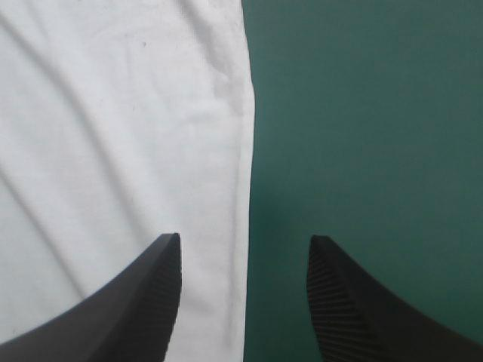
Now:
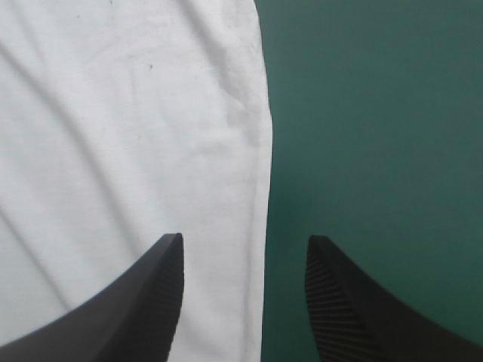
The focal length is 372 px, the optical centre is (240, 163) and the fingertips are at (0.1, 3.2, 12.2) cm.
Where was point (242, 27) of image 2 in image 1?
[226, 7]
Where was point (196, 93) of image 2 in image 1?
[185, 67]
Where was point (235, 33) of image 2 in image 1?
[220, 12]
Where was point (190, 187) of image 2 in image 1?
[180, 154]
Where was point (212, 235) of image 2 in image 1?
[200, 198]
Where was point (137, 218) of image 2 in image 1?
[132, 182]
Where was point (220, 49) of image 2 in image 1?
[207, 27]
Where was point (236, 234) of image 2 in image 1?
[222, 197]
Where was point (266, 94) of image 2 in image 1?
[248, 68]
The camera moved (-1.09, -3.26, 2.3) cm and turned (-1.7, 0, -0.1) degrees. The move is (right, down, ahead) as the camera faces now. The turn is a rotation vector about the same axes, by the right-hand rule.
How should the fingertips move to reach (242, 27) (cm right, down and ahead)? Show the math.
Same point in image 1: (226, 7)
Lens distortion: small
Without the rotation = (226, 7) rotated by (1.7, 0, 0.1) degrees = (226, -6)
Shift in y = -6 - 27 = -33 px
Pixels from centre = -6 - 163 = -169 px
Depth = (focal length × move down - pixels from centre × move ahead) / shift = (372 × (-3.26) - (-169) × 2.3) / (-33) = (-1212.72 - (-388.7)) / (-33) = -824.02 / (-33) = 25.0 cm
Right of the camera = (x - centre x) × depth / focal length = (242 - 240) × 25.0 / 372 = 0.1 cm
Down from the camera = (y - centre y) × depth / focal length = (27 - 163) × 25.0 / 372 = -9.1 cm
Offset = (right, down, depth) - fingertips = (0.1, -9.1, 25.0) - (0.1, 3.2, 12.2) = (0.0, -12.3, 12.8) cm
Would the fingertips close on that exact spot? no
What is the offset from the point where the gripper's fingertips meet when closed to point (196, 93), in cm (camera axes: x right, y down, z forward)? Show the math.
Same point in image 1: (185, 67)
Lens distortion: small
Without the rotation = (185, 67) rotated by (1.7, 0, 0.1) degrees = (185, 55)
Shift in y = 55 - 93 = -38 px
Pixels from centre = 55 - 163 = -108 px
Depth = (focal length × move down - pixels from centre × move ahead) / shift = (372 × (-3.26) - (-108) × 2.3) / (-38) = (-1212.72 - (-248.4)) / (-38) = -964.32 / (-38) = 25.4 cm
Right of the camera = (x - centre x) × depth / focal length = (196 - 240) × 25.4 / 372 = -3.0 cm
Down from the camera = (y - centre y) × depth / focal length = (93 - 163) × 25.4 / 372 = -4.8 cm
Offset = (right, down, depth) - fingertips = (-3.0, -4.8, 25.4) - (0.1, 3.2, 12.2) = (-3.1, -8.0, 13.2) cm
Would the fingertips close on that exact spot? no
